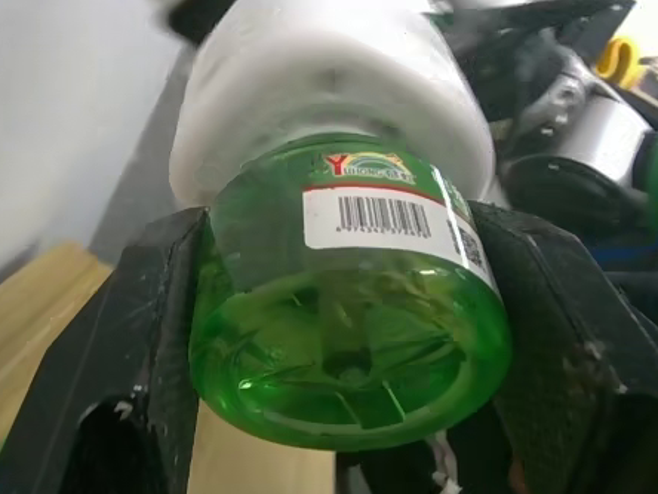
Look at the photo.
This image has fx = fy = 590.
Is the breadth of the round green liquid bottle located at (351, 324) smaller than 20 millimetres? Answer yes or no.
no
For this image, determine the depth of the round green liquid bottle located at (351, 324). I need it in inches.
2.9 inches
